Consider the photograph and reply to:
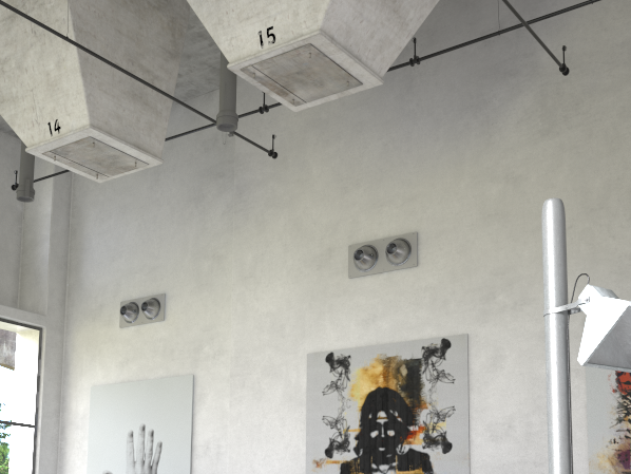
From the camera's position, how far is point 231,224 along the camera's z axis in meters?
14.8

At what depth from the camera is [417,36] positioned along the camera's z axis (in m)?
13.2

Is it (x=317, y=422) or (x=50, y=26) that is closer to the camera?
(x=50, y=26)

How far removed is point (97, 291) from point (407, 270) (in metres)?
6.36

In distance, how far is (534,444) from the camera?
10638 millimetres

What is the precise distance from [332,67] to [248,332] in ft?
16.4

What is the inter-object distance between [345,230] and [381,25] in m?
3.87

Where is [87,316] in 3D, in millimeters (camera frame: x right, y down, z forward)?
(-4023, 1363, 16122)

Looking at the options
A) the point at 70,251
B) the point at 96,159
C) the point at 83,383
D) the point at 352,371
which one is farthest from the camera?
the point at 70,251

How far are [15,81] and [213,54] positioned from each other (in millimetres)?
4157

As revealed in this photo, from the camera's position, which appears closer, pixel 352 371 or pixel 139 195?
pixel 352 371

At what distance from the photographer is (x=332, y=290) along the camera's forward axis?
12789 millimetres

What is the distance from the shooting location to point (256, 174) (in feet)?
46.3

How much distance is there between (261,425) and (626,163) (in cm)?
572

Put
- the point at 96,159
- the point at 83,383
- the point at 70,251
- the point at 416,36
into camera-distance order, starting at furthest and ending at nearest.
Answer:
1. the point at 70,251
2. the point at 83,383
3. the point at 416,36
4. the point at 96,159

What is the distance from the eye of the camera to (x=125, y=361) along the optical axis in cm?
1531

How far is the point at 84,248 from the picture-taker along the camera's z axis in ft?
54.4

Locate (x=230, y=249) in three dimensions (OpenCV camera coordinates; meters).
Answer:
(-1.33, 0.20, 14.63)

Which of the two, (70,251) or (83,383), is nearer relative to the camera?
(83,383)

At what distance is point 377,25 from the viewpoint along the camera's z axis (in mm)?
9549

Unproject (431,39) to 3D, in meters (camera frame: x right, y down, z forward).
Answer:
(1.49, -2.54, 13.02)

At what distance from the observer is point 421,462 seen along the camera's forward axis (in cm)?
1132

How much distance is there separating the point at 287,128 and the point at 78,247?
16.4 feet
